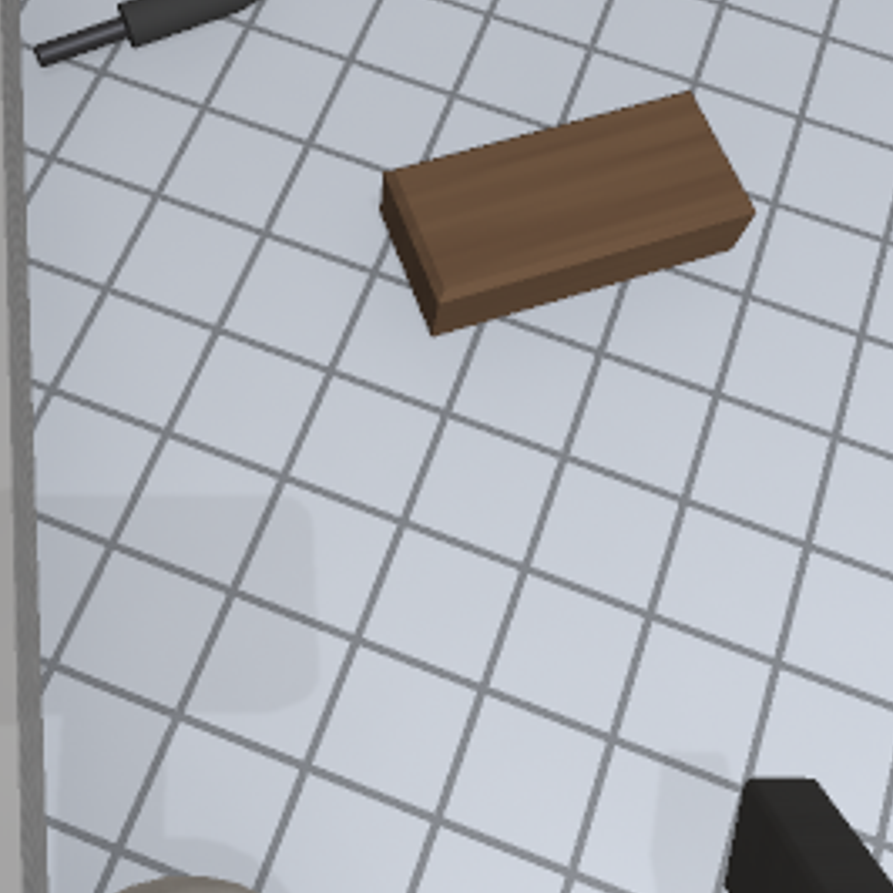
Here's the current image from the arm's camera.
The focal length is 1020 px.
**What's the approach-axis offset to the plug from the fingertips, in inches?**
4.0 in.

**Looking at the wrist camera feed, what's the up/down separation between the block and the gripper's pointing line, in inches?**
2.9 in up.

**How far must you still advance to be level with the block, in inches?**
2.7 in.

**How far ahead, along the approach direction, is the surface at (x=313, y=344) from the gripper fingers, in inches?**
2.6 in.

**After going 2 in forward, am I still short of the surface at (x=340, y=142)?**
Yes.

